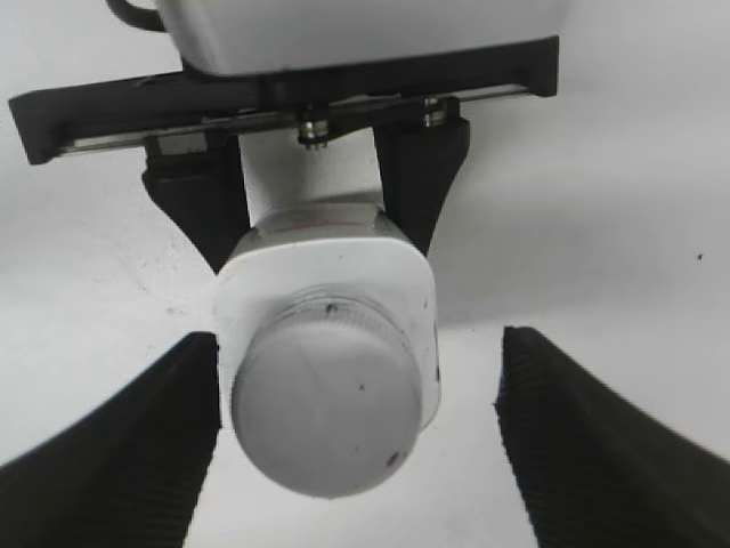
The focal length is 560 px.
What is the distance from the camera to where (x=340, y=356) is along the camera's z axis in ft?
0.363

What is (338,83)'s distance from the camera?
131mm

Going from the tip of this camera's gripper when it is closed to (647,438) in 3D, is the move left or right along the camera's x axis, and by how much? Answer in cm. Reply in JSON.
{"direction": "right", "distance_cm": 4.0}

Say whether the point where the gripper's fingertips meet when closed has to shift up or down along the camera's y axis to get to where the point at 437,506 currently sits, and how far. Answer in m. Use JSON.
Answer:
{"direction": "down", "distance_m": 0.086}

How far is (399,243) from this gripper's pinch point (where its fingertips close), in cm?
3.3

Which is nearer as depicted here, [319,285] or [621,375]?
[319,285]

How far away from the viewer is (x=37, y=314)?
0.235 m

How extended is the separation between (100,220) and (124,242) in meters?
0.013

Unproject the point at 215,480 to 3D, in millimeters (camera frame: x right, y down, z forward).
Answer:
(-67, 100, 248)

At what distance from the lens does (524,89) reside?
175 mm

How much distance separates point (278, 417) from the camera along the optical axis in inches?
4.39

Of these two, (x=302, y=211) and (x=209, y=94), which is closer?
(x=209, y=94)

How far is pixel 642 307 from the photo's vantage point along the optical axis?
0.758 feet

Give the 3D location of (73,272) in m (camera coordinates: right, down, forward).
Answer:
(-0.121, 0.008, 0.231)

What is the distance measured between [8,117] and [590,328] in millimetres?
247

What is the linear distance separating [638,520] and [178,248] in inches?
7.80

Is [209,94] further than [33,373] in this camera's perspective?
No

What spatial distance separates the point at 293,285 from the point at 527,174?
5.01 inches

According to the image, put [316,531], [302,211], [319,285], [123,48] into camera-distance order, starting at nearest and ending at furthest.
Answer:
[319,285] → [302,211] → [123,48] → [316,531]

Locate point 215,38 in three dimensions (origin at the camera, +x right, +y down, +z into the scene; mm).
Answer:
(-22, -31, 81)

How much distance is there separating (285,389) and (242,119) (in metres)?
0.086

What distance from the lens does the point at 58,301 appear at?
0.766 feet

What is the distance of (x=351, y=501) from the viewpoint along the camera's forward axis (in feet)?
0.816

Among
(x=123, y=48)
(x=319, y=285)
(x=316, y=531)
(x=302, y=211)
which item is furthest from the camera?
(x=316, y=531)

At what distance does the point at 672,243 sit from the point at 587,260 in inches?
1.32

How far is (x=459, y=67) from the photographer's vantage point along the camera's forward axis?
155 mm

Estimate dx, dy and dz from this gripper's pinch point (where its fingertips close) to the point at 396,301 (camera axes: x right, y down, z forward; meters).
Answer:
(0.008, -0.014, 0.013)
